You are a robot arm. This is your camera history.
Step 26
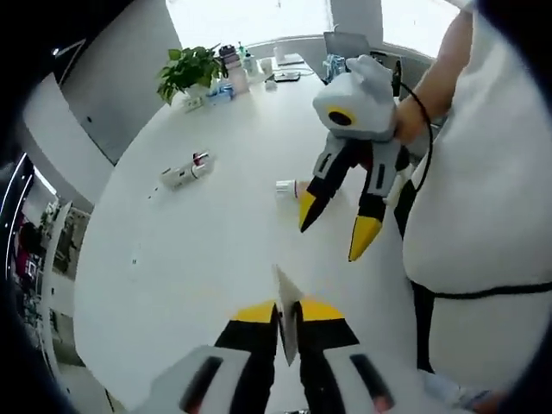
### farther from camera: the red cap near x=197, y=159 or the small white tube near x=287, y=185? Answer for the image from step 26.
The red cap lies farther out.

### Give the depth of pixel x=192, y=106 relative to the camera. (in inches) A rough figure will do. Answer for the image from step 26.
Close to 27 in.

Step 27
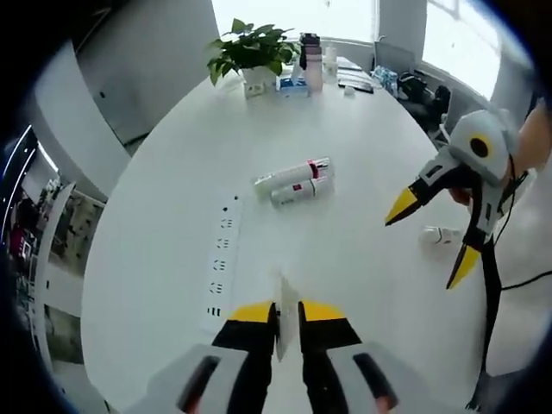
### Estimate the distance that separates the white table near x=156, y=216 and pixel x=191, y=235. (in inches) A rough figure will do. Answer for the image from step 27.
They're about 6 in apart.

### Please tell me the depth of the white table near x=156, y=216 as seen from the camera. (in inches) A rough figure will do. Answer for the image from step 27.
The camera is 15 in from the white table near x=156, y=216.

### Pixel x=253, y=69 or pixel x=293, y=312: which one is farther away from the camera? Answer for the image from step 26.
Looks like pixel x=253, y=69.

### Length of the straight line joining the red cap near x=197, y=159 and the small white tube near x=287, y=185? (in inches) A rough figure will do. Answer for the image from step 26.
Somewhere around 10 in.

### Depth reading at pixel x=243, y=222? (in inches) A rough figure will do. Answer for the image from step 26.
Roughly 13 in.

